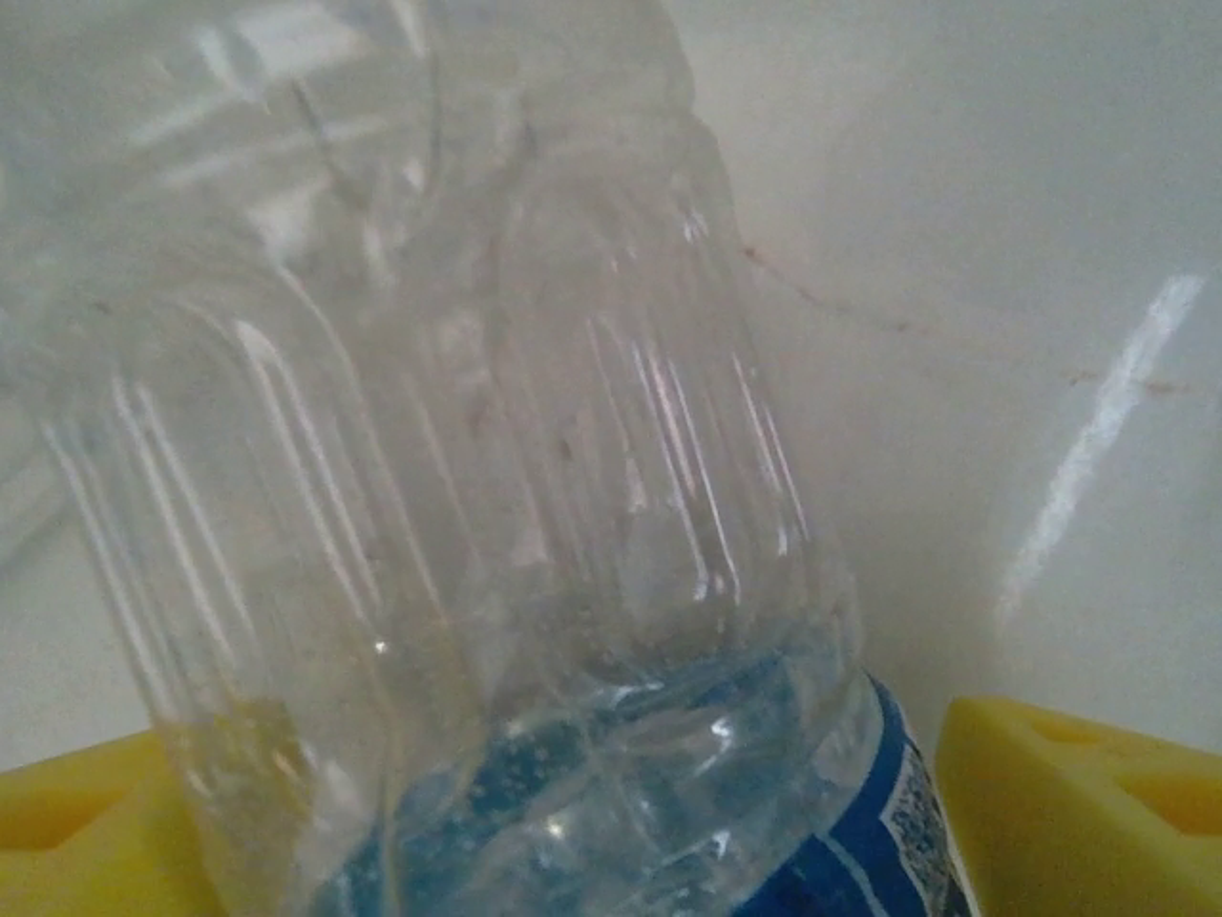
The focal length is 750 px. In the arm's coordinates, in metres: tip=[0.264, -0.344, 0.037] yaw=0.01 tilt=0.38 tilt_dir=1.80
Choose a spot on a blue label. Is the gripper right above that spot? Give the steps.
Blue label: pixel (863, 845)
Where the gripper would land: (624, 736)
Gap right in the image ≈ 0.023 m
Gap up in the image ≈ 0.003 m
Image right, in the arm's axes = (cos(yaw), sin(yaw)) = (cos(0.01), sin(0.01)) = (1.000, 0.010)
Image up, in the arm's axes = (-sin(yaw), cos(yaw)) = (-0.010, 1.000)
Move = gap right × image right + gap up × image up = 0.023 × (1.000, 0.010) + 0.003 × (-0.010, 1.000) = (0.023, 0.003) m
Goal = tip + move = (0.264, -0.344) + (0.023, 0.003) = (0.287, -0.341) m
Distance to move = √(0.023² + 0.003²) = 0.023 m
Lined up (within 0.02 m)? 0.023 ≥ 0.02, so no
